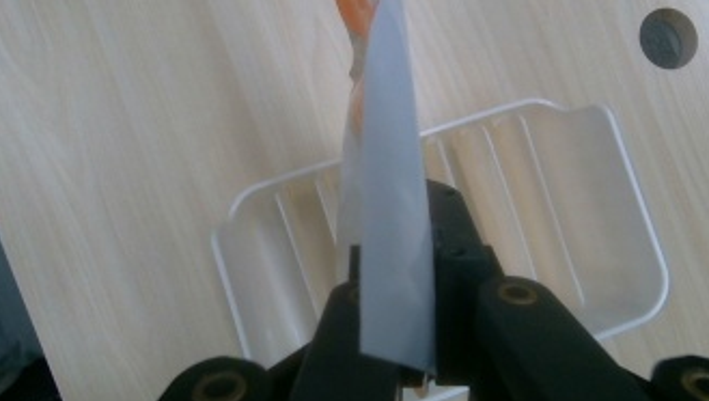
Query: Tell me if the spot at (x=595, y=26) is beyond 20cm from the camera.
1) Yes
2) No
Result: 1
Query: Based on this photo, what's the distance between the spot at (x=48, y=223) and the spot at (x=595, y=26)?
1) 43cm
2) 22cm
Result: 1
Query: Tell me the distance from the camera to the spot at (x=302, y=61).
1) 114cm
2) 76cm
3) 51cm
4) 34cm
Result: 4
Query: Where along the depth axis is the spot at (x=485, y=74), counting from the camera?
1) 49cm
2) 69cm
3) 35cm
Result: 3
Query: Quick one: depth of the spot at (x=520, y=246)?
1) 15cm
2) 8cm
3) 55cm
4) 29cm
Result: 4
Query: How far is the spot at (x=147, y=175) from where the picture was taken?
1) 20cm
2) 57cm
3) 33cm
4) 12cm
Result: 3
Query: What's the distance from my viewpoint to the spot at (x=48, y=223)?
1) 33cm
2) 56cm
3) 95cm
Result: 1
